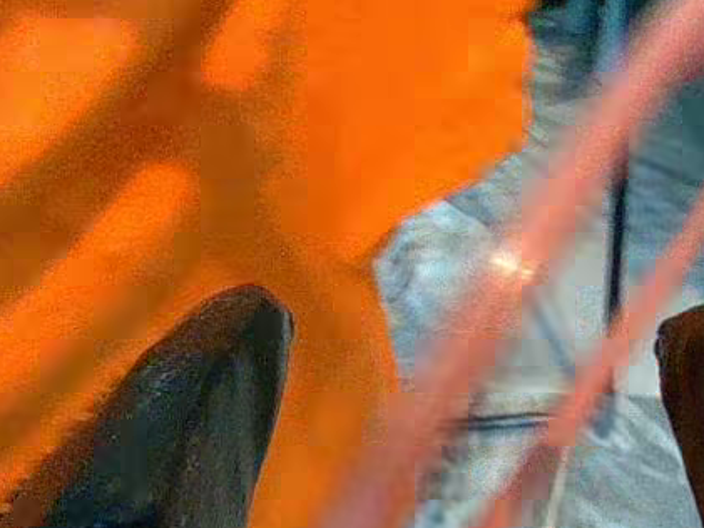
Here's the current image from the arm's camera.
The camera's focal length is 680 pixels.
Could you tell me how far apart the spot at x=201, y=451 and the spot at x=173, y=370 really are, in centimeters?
about 1.1 cm
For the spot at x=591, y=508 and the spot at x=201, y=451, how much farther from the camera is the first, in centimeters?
about 70.8 cm
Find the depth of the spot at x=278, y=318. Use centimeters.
about 10.1 cm
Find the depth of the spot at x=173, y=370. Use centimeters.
about 7.5 cm
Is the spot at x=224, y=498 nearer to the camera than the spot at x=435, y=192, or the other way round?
the spot at x=224, y=498
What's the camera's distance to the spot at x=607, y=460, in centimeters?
about 81.3 cm
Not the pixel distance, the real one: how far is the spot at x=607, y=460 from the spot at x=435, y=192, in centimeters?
about 64.2 cm
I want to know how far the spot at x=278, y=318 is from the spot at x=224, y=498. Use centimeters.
about 3.1 cm
